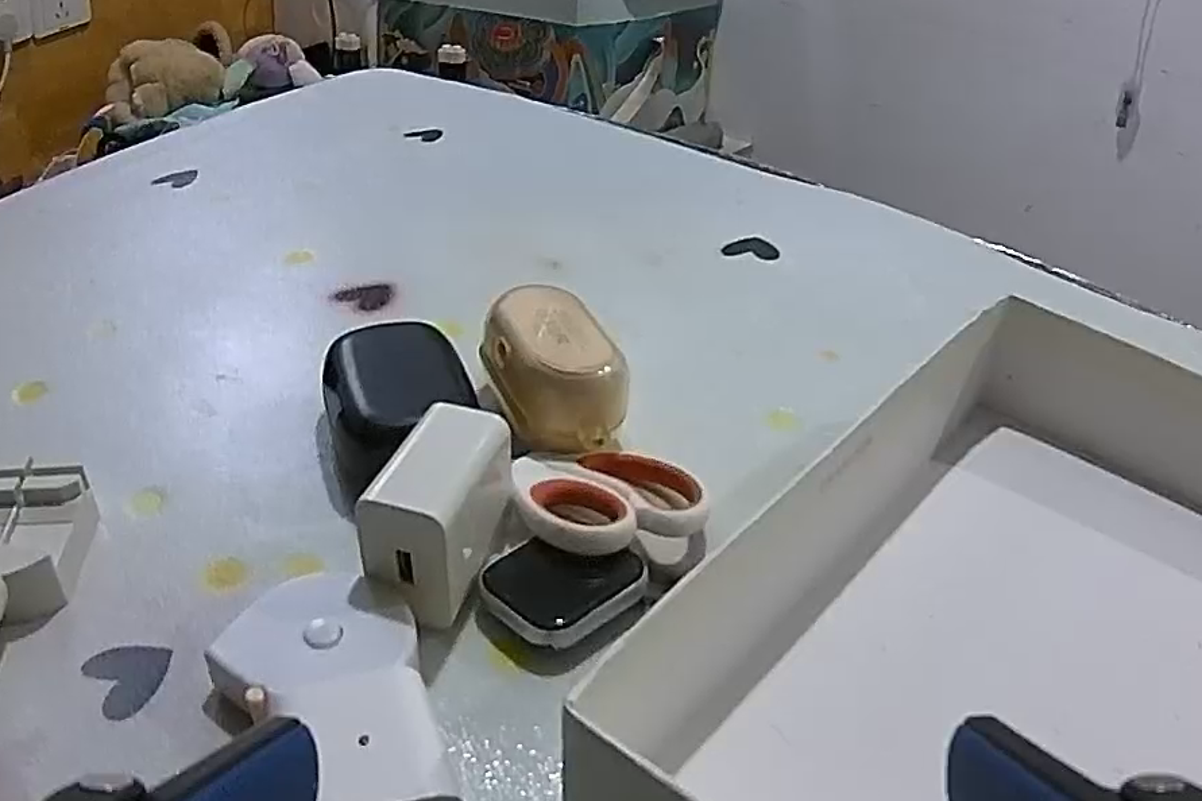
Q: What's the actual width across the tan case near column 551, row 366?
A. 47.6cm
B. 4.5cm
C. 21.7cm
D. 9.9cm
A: B.
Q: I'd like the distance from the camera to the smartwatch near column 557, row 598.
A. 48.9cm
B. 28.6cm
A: B.
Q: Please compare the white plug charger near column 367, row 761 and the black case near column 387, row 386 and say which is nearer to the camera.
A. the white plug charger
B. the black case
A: A.
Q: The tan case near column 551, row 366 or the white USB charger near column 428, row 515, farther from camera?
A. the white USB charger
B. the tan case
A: B.
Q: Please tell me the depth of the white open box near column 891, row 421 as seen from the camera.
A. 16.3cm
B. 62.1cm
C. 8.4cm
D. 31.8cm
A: D.
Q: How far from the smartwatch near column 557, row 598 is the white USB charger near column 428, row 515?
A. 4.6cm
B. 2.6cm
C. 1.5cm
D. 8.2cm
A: A.
